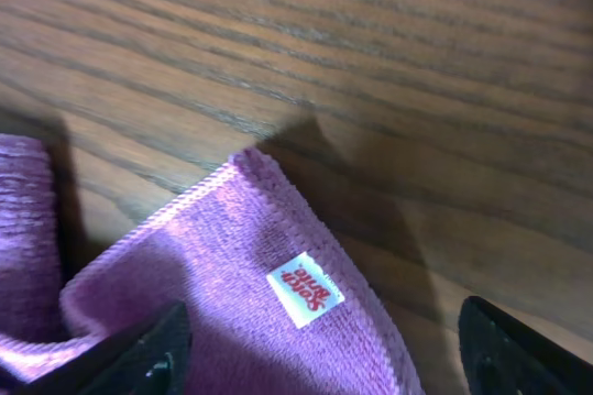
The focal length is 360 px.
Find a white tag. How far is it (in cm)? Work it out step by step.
Location: (308, 294)
Edge pixels: (288, 261), (321, 314)
Span in pixels = sqrt((321 - 288)**2 + (314 - 261)**2) = 62 px
Real span ~ 2.0 cm
Distance = focal length * real span / span in pixels = 360 * 2.0 / 62 = 11.6 cm
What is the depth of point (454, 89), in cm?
10.7
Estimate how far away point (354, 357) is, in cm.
11.5
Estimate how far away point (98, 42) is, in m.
0.12
